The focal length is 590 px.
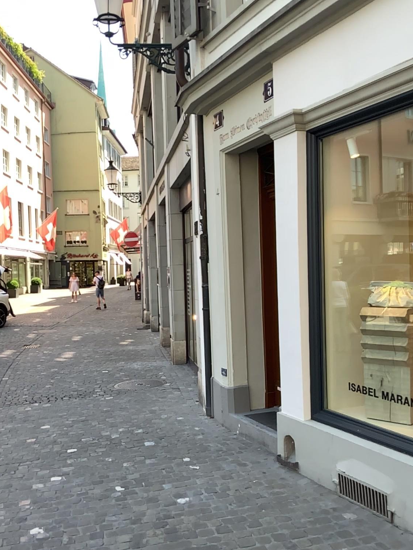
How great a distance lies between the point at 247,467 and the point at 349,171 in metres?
2.42

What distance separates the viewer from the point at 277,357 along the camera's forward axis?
16.0 feet

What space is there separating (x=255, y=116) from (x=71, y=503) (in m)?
3.36

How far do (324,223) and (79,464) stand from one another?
2815 mm

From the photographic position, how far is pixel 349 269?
4384mm

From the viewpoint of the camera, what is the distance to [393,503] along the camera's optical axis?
3553 mm

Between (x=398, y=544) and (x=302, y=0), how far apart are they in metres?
3.45

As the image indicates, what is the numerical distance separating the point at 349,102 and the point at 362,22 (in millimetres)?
475

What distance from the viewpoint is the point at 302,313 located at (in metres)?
4.52

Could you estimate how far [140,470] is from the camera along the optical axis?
183 inches

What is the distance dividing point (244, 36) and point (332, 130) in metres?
1.02

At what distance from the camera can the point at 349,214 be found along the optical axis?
4.43 m

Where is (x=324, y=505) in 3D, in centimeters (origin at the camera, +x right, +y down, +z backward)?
(77, 151, -381)

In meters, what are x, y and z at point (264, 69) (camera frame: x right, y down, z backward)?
(0.46, -1.64, -4.74)

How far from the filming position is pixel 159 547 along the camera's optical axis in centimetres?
334

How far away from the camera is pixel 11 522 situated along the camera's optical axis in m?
3.78

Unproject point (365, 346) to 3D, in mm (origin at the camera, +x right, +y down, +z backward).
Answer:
(1149, 520, -4263)

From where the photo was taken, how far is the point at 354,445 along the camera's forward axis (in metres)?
3.88
